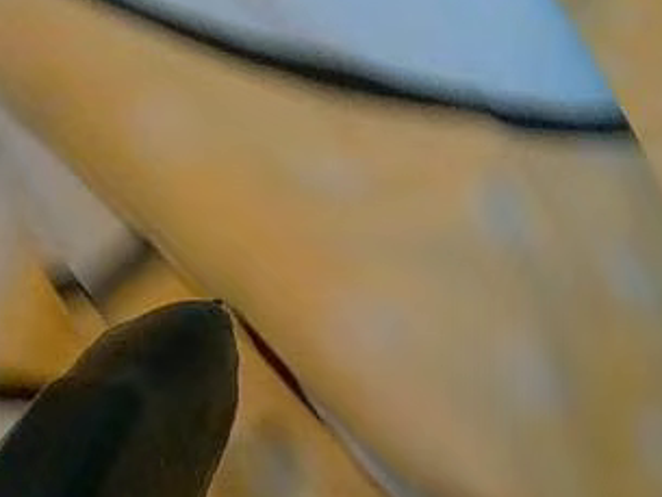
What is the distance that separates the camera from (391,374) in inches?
5.40

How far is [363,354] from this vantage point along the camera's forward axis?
138 millimetres

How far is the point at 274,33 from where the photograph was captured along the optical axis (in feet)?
0.529

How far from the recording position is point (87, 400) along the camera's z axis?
81 mm

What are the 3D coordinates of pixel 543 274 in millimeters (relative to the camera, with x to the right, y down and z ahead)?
(36, 4, 144)

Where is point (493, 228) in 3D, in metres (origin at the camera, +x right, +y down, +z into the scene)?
(0.027, -0.003, 0.144)

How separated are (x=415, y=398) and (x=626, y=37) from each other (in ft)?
0.673

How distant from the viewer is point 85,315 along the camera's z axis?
0.570 feet

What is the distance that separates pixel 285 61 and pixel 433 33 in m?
0.028

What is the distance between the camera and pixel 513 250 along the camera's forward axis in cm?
14.3

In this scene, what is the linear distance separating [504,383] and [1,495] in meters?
0.086

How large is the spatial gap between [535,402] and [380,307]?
0.029 meters

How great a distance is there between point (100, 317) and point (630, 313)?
0.319 feet

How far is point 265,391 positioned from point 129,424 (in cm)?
7.4

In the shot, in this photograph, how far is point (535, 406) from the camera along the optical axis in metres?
0.138

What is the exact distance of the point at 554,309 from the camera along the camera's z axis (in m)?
0.143

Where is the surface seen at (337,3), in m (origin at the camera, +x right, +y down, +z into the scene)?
(0.002, -0.045, 0.164)

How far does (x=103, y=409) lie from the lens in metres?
0.079
